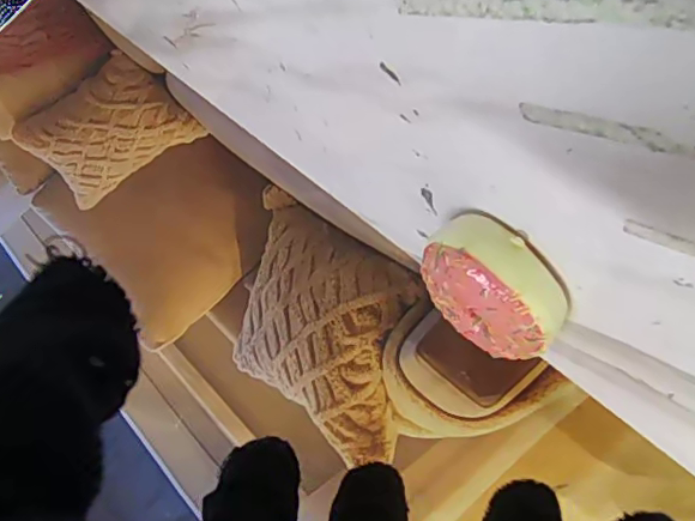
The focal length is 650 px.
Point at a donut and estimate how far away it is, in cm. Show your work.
Pixel: (493, 288)
Edges: (437, 232), (549, 343)
Size in the image = sqrt((549 - 437)^2 + (343 - 232)^2) = 158 px
Real size ≈ 7.6 cm
Depth = focal length * real size / size in the image = 650 * 7.6 / 158 = 31.3 cm
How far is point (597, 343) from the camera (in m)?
0.336
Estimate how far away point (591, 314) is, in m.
0.316
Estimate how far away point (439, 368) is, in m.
0.535
